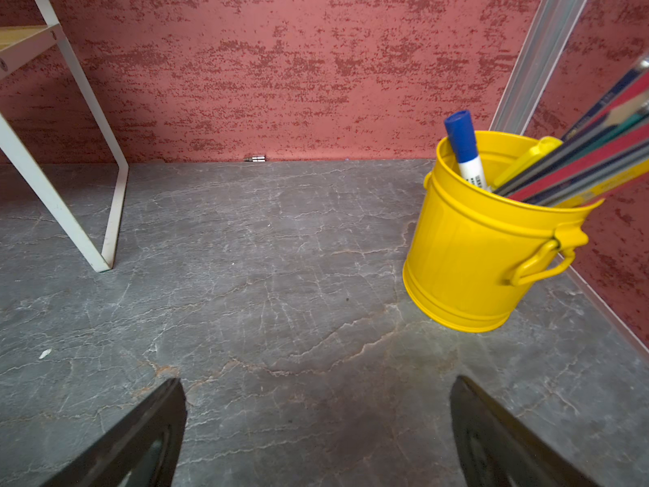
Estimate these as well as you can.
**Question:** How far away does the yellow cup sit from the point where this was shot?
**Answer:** 0.18 m.

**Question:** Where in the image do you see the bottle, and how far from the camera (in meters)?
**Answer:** The camera can't see the bottle from here.

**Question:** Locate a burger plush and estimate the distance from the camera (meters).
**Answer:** I don't see a burger plush.

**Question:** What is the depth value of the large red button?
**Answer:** I don't see the large red button anywhere in the frame.

